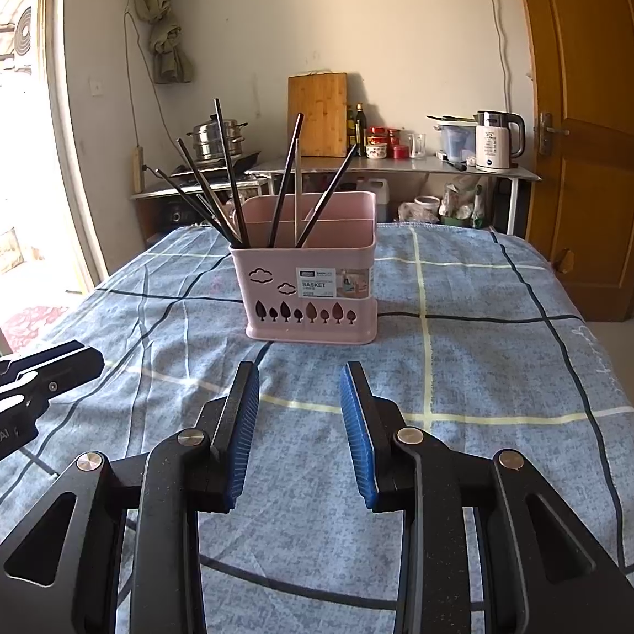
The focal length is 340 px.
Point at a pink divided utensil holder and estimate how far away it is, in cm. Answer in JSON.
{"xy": [309, 293], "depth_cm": 34.2}
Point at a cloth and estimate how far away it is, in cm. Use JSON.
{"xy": [484, 353], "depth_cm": 30.2}
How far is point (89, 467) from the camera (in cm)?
6.2
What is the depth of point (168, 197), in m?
1.627
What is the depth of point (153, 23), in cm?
134.3
